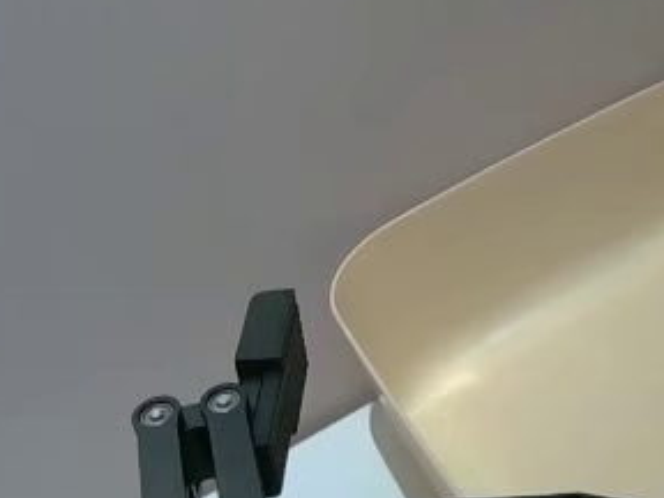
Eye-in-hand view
(1) Could you estimate how far the point at (623,305) is from the camera?
a: 0.416m
b: 0.104m
c: 0.208m
Solution: a: 0.416m
(2) Which has more distance from the camera: the point at (275,319) or the point at (363,134)?
a: the point at (363,134)
b: the point at (275,319)
Solution: a: the point at (363,134)
(3) How far does the camera sit from the point at (453,93)?
a: 0.401m
b: 0.226m
Solution: a: 0.401m
(4) please estimate depth for the point at (141,8)
a: 0.597m
b: 0.338m
c: 1.857m
d: 1.053m
Solution: b: 0.338m
(5) Guess how far the point at (441,443) is from the lens.
a: 0.379m
b: 0.233m
c: 0.617m
d: 0.143m
Solution: a: 0.379m
